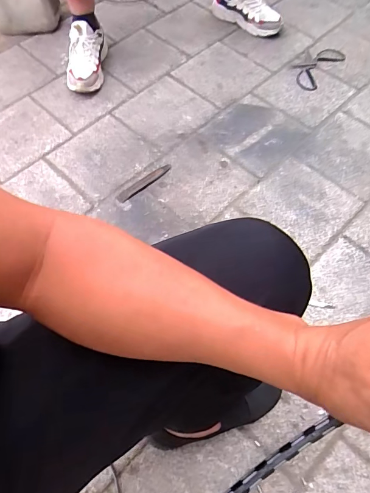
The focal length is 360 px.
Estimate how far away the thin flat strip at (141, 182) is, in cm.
98.1
